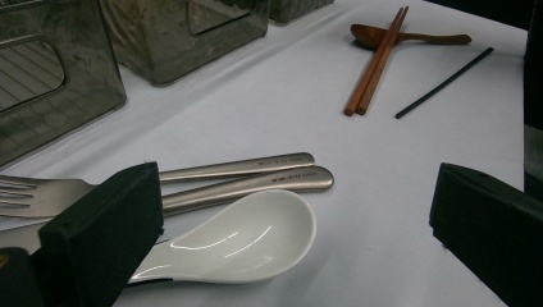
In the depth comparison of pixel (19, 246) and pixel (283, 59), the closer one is pixel (19, 246).
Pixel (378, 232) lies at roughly 16 centimetres from the camera.
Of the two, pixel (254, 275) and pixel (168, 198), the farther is pixel (168, 198).
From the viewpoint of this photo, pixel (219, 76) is 24 centimetres away.
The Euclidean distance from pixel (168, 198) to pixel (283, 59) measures 18 centimetres.
